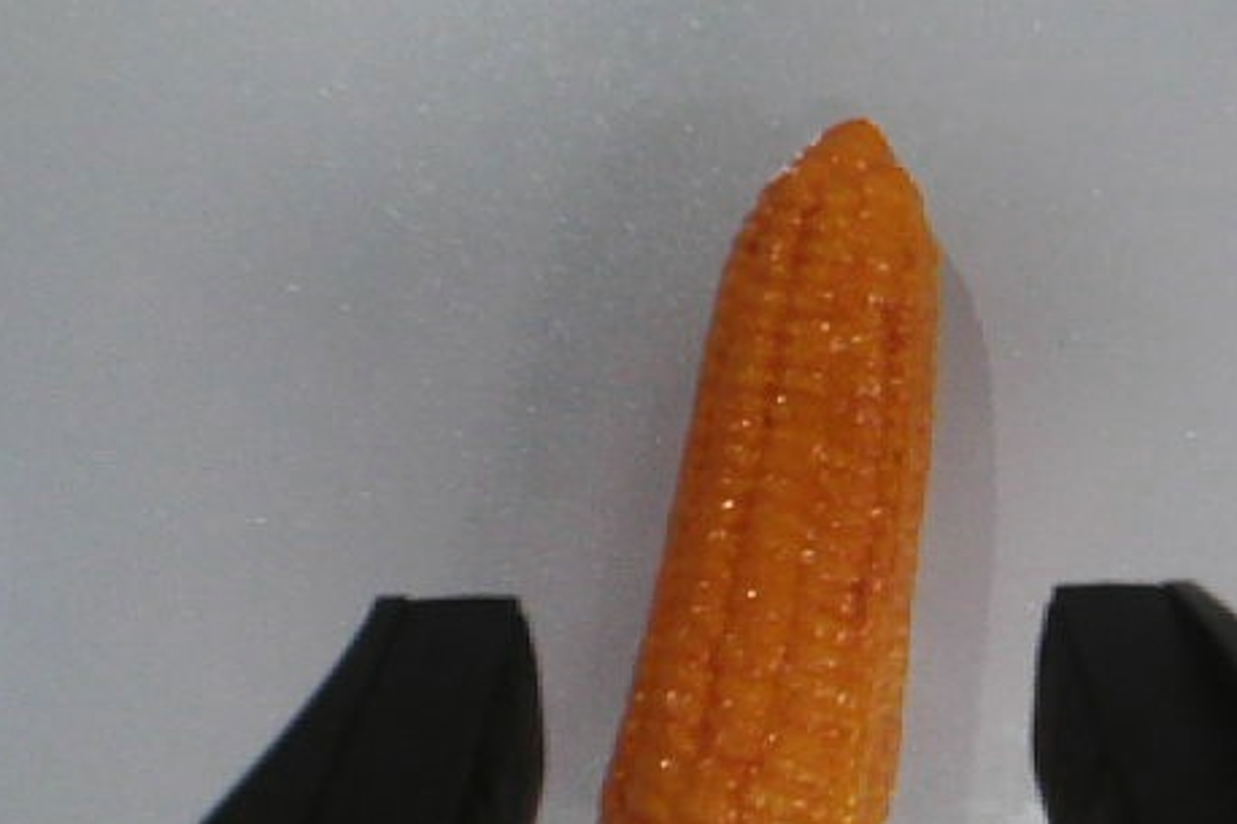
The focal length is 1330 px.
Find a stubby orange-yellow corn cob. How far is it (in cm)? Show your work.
Position in the image: (754, 752)
Edge pixels: (672, 517), (914, 573)
Span in pixels = √((914 − 672)² + (573 − 517)²) = 248 px
True span ≈ 4.1 cm
Distance from the camera = focal length × true span / span in pixels = 1330 × 4.1 / 248 = 22.0 cm
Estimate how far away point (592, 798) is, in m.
0.249
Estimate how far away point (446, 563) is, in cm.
25.6
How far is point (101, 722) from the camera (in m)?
0.259
